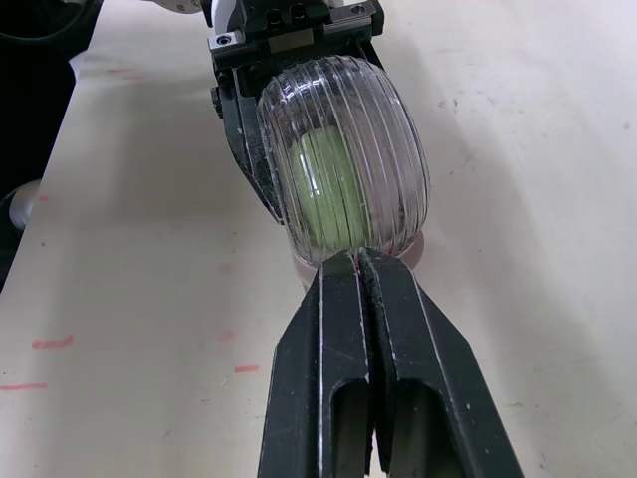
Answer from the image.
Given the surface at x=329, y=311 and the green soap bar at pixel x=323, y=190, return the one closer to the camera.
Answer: The surface at x=329, y=311.
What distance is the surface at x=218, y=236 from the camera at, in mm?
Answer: ~215 millimetres.
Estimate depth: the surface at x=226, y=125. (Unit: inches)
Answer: ~6.1 inches.
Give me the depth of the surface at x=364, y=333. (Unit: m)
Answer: ~0.064 metres.
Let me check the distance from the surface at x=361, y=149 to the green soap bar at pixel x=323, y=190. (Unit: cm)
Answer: ~1.7 centimetres.
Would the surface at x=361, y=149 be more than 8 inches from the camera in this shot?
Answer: No.
